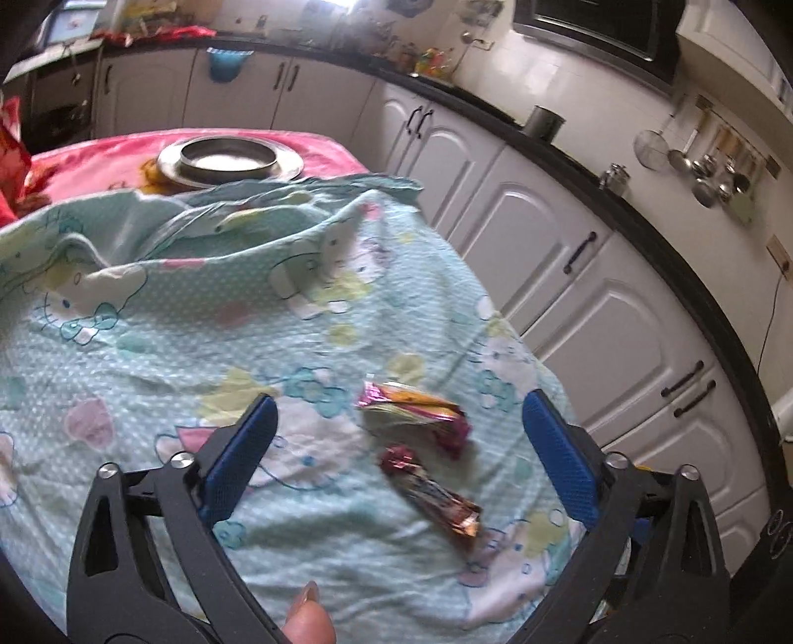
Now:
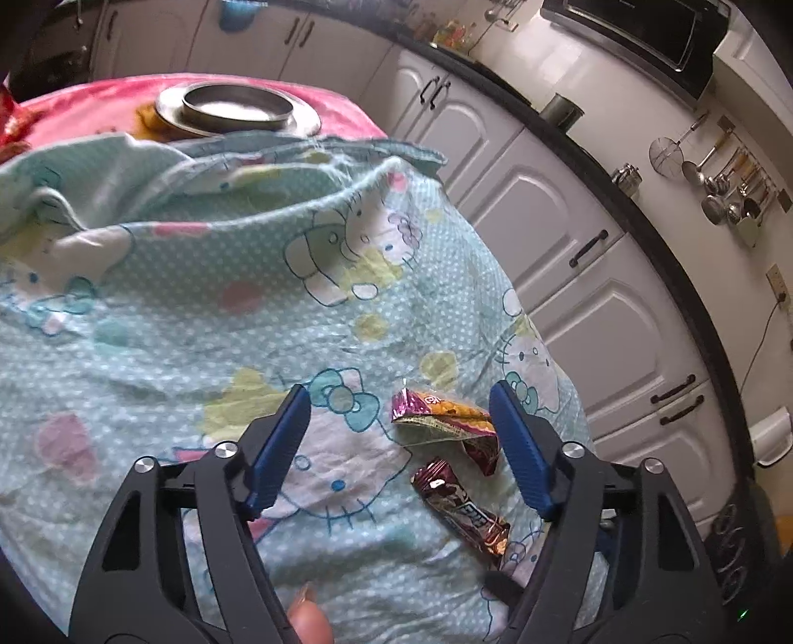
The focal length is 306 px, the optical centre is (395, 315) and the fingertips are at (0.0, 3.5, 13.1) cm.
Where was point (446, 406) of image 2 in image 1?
[404, 394]
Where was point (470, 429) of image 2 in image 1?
[427, 414]
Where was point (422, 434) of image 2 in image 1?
[383, 419]
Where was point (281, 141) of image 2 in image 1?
[266, 187]
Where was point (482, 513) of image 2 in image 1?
[447, 494]
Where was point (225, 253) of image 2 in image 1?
[220, 281]
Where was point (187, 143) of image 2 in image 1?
[187, 194]
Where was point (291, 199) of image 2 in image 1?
[275, 235]
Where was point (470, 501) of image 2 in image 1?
[433, 481]
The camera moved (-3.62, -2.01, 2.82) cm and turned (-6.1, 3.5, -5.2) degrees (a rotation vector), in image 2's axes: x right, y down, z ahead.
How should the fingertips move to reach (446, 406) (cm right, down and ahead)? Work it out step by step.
In image 1: (404, 394)
Lens distortion: small
With the camera's turn undone = (404, 394) rotated by (6.1, -3.5, 5.2) degrees = (380, 360)
Disparity in x = 380 - 446 = -66 px
Pixels from centre = 380 - 395 = -15 px
Depth = (focal length · move right - pixels from centre · move ahead) / disparity = (306 · (-3.62) - (-15) · 2.82) / (-66) = (-1107.72 - (-42.3)) / (-66) = -1065.42 / (-66) = 16.1 cm
Right of the camera ≈ 2.8 cm
Down from the camera ≈ 5.0 cm
From the fingertips = (right, down, depth) - fingertips = (2.8, 5.0, 16.1) - (0.0, 3.5, 13.1) = (2.8, 1.5, 3.0) cm
Would closing now pinch that exact spot? no
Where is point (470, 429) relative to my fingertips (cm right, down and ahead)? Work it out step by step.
In image 1: (427, 414)
Lens distortion: small
With the camera's turn undone = (427, 414) rotated by (6.1, -3.5, 5.2) degrees = (400, 380)
Disparity in x = 400 - 470 = -70 px
Pixels from centre = 400 - 395 = 5 px
Depth = (focal length · move right - pixels from centre · move ahead) / disparity = (306 · (-3.62) - 5 · 2.82) / (-70) = (-1107.72 - 14.1) / (-70) = -1121.82 / (-70) = 16.0 cm
Right of the camera ≈ 4.2 cm
Down from the camera ≈ 6.4 cm
From the fingertips = (right, down, depth) - fingertips = (4.2, 6.4, 16.0) - (0.0, 3.5, 13.1) = (4.2, 2.9, 2.9) cm
Would closing now pinch that exact spot? no
